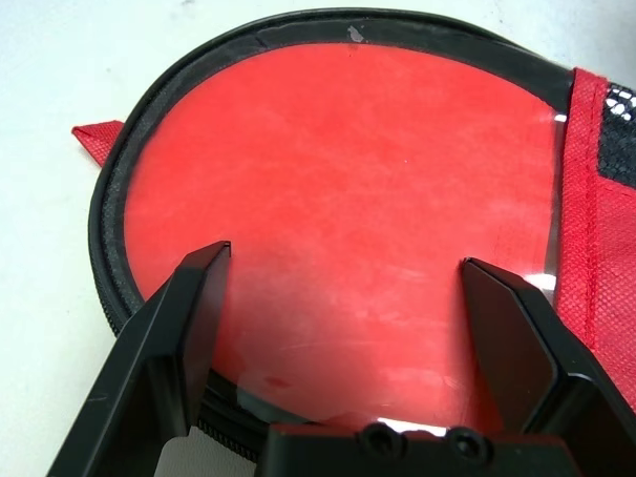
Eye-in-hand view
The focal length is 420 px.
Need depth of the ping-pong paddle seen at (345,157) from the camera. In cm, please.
It's about 14.8 centimetres away.

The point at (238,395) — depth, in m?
It's about 0.112 metres away.

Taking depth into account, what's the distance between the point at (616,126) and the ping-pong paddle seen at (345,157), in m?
Estimated: 0.105 metres.

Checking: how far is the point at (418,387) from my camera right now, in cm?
It's about 11.2 centimetres away.

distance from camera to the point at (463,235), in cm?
13.3 centimetres or so.

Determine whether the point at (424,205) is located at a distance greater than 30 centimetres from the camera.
no

